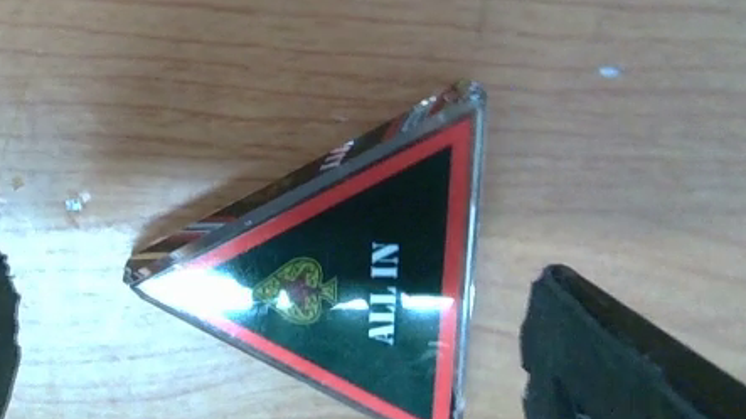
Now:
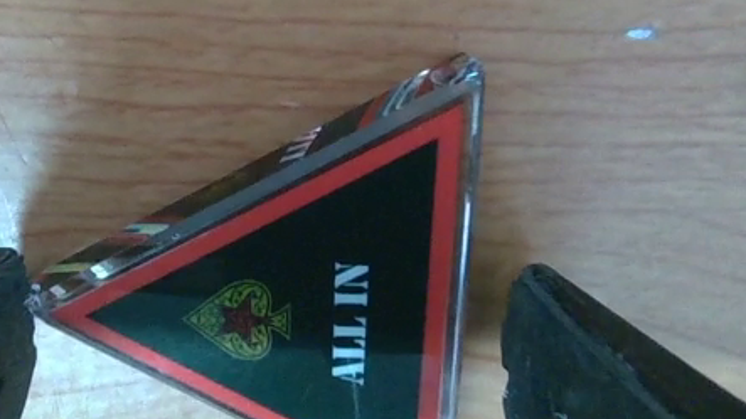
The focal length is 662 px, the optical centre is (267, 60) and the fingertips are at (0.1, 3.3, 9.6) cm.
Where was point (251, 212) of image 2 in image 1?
[307, 203]
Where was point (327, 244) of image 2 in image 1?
[366, 229]
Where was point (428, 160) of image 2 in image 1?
[444, 162]
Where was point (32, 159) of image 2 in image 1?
[132, 157]
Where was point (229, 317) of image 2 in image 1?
[288, 289]
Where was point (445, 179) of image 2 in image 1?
[457, 178]
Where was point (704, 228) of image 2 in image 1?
[658, 225]
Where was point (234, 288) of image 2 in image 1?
[293, 264]
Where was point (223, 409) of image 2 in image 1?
[279, 367]
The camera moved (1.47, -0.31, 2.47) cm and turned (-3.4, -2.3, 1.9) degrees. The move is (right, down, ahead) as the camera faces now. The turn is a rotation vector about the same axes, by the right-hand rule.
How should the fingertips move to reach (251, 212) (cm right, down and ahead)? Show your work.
Same point in image 1: (307, 203)
Lens distortion: small
With the camera's turn undone = (307, 203) rotated by (3.4, 2.3, -1.9) degrees = (337, 161)
Shift in x = 337 − 251 = 86 px
Pixels from centre = 337 − 267 = 70 px
Depth = (focal length × move right − pixels from centre × move ahead) / shift = (662 × 1.47 − 70 × 2.47) / 86 = (973.14 − 172.9) / 86 = 800.24 / 86 = 9.3 cm
Right of the camera = (x − centre x) × depth / focal length = (251 − 267) × 9.3 / 662 = -0.2 cm
Down from the camera = (y − centre y) × depth / focal length = (212 − 60) × 9.3 / 662 = 2.1 cm
From the fingertips = (right, down, depth) − fingertips = (-0.2, 2.1, 9.3) − (0.1, 3.3, 9.6) = (-0.3, -1.2, -0.3) cm
Would the fingertips close on that exact spot? maybe
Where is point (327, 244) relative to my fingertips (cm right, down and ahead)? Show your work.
Same point in image 1: (366, 229)
Lens distortion: small
With the camera's turn undone = (366, 229) rotated by (3.4, 2.3, -1.9) degrees = (397, 185)
Shift in x = 397 − 327 = 70 px
Pixels from centre = 397 − 267 = 130 px
Depth = (focal length × move right − pixels from centre × move ahead) / shift = (662 × 1.47 − 130 × 2.47) / 70 = (973.14 − 321.1) / 70 = 652.04 / 70 = 9.3 cm
Right of the camera = (x − centre x) × depth / focal length = (327 − 267) × 9.3 / 662 = 0.8 cm
Down from the camera = (y − centre y) × depth / focal length = (244 − 60) × 9.3 / 662 = 2.6 cm
From the fingertips = (right, down, depth) − fingertips = (0.8, 2.6, 9.3) − (0.1, 3.3, 9.6) = (0.7, -0.7, -0.3) cm
Would the fingertips close on that exact spot? yes
